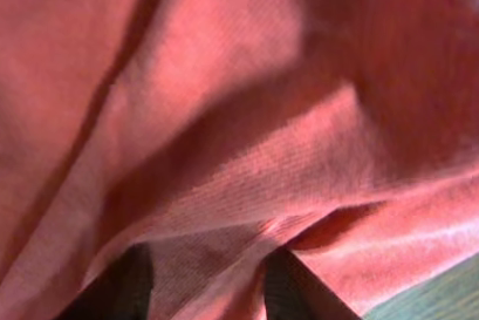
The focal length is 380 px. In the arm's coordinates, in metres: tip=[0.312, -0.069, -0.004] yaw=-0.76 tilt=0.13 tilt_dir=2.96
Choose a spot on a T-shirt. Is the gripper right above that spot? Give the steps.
T-shirt: pixel (221, 150)
Going straight down, the gripper lands at: (205, 264)
Gap right in the image: about 0.003 m
Gap up in the image: about 0.035 m
Image right, in the arm's axes = (cos(yaw), sin(yaw)) = (cos(-0.76), sin(-0.76)) = (0.725, -0.689)
Image up, in the arm's axes = (-sin(yaw), cos(yaw)) = (0.689, 0.725)
Move = gap right * image right + gap up * image up = 0.003 * (0.725, -0.689) + 0.035 * (0.689, 0.725) = (0.026, 0.023) m
New position = tip + move = (0.312, -0.069) + (0.026, 0.023) = (0.338, -0.046) m
Length of the move = sqrt(0.026^2 + 0.023^2) = 0.035 m
Lined up (within 0.02 m)? 0.035 >= 0.02, so no
